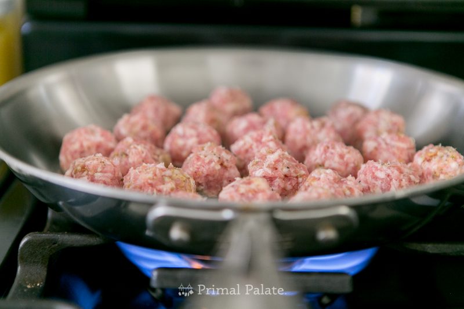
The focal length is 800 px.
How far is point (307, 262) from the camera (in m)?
0.447
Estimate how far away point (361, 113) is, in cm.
56.8
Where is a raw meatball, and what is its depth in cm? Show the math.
Pixel: (158, 180)
Opposite edges: (124, 177), (194, 182)
Span in pixels = sqrt((194 - 124)^2 + (182 - 177)^2) = 70 px
Physical span: about 3.9 cm
Depth = focal length * physical span / span in pixels = 800 * 3.9 / 70 = 44.6 cm
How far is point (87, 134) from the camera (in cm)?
51.0
